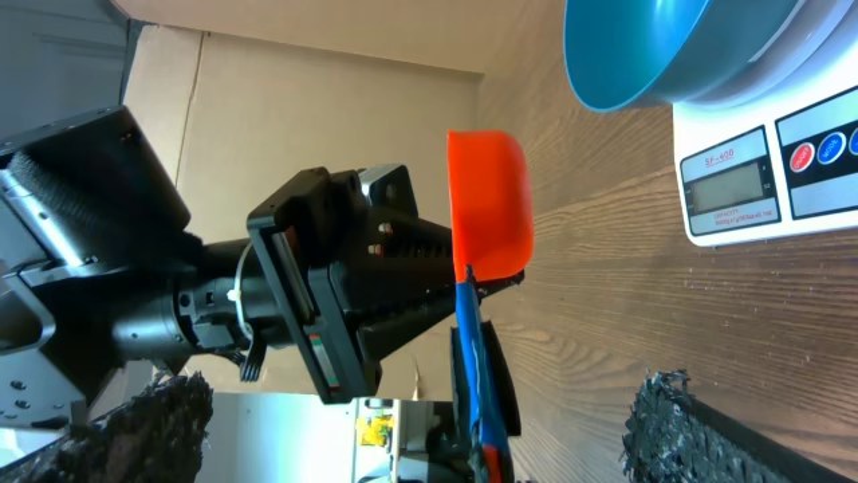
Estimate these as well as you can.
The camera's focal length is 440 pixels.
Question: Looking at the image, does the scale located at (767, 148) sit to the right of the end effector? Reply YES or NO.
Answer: YES.

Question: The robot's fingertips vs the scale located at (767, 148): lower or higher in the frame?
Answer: Lower.

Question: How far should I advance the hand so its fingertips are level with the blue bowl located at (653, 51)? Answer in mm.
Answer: Approx. 262 mm.

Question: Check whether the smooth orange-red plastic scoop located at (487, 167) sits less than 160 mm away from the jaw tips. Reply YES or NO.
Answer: YES.

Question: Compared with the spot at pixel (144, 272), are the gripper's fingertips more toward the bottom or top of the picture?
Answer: Bottom.

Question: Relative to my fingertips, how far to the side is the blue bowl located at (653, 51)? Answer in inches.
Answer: Right 6.3 in.

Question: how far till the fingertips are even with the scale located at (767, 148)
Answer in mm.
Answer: Approx. 173 mm.

